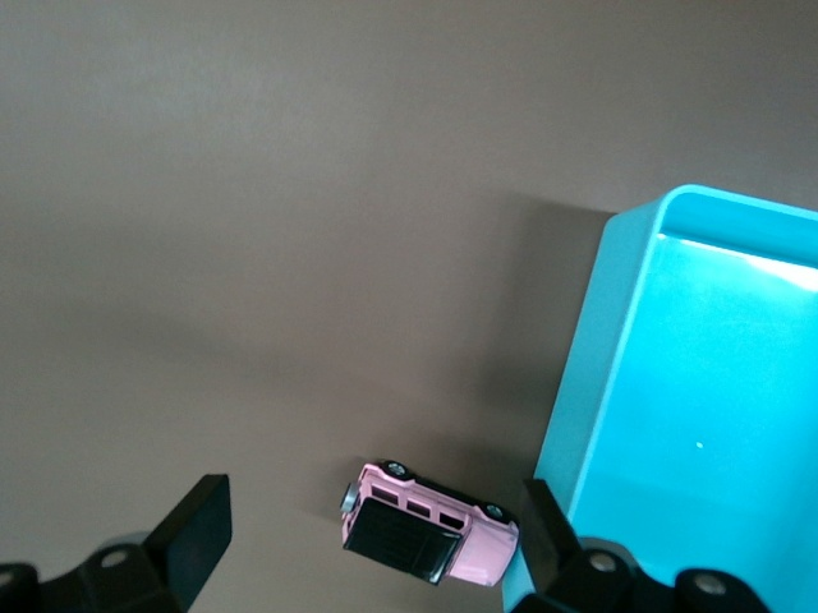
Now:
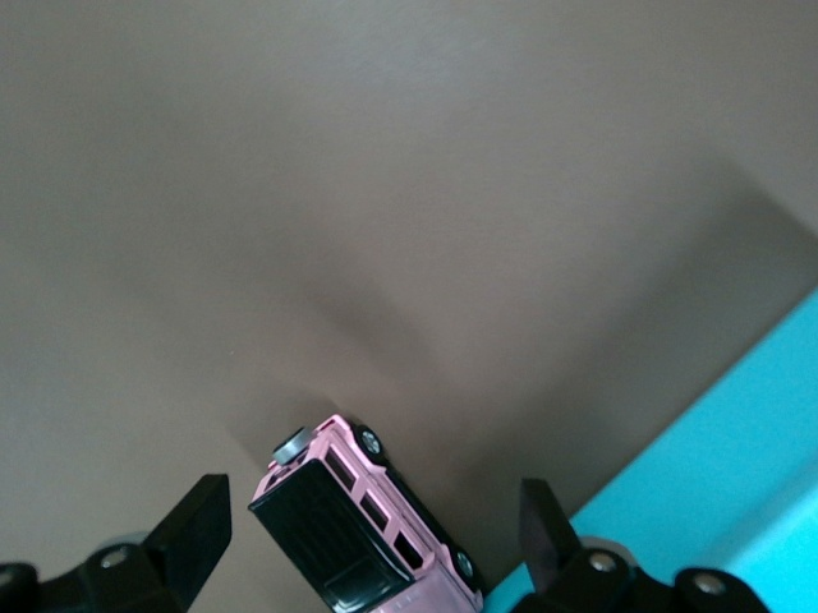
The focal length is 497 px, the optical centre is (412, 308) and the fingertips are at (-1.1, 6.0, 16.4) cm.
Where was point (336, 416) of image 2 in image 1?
[367, 465]
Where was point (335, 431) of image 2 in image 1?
[370, 474]
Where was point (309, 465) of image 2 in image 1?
[365, 503]
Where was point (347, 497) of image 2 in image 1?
[397, 510]
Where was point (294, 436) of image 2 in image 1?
[347, 491]
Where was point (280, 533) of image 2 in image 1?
[370, 551]
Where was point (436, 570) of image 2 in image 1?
[475, 523]
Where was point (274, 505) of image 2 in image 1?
[357, 538]
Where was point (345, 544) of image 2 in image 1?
[410, 536]
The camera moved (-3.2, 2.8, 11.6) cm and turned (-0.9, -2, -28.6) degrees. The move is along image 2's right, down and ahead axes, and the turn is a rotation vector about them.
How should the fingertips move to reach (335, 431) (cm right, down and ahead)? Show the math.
Same point in image 1: (370, 474)
Lens distortion: small
Corrected for the turn = (370, 474) rotated by (0.9, 2, 28.6) degrees = (315, 429)
Parallax in x = 315 − 335 = -20 px
Pixels from centre = 315 − 412 = -97 px
Depth = (focal length × move right − pixels from centre × move ahead) ÷ parallax = (497 × (-3.2) − (-97) × 11.6) ÷ (-20) = (-1590.4 − (-1125.2)) ÷ (-20) = -465.2 ÷ (-20) = 23.3 cm
Right of the camera = (x − centre x) × depth ÷ focal length = (335 − 412) × 23.3 ÷ 497 = -3.6 cm
Down from the camera = (y − centre y) × depth ÷ focal length = (431 − 308) × 23.3 ÷ 497 = 5.8 cm
From the fingertips = (right, down, depth) − fingertips = (-3.6, 5.8, 23.3) − (-1.1, 6.0, 16.4) = (-2.5, -0.2, 6.9) cm
Between the fingers? no
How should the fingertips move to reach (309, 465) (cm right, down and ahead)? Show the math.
Same point in image 1: (365, 503)
Lens distortion: small, but the shift is too small to rely on once the turn is undone
Estimated depth ≈ 21.6 cm
Right of the camera = (x − centre x) × depth ÷ focal length = (309 − 412) × 21.6 ÷ 497 = -4.5 cm
Down from the camera = (y − centre y) × depth ÷ focal length = (465 − 308) × 21.6 ÷ 497 = 6.8 cm
From the fingertips = (right, down, depth) − fingertips = (-4.5, 6.8, 21.6) − (-1.1, 6.0, 16.4) = (-3.4, 0.8, 5.2) cm
Between the fingers? no
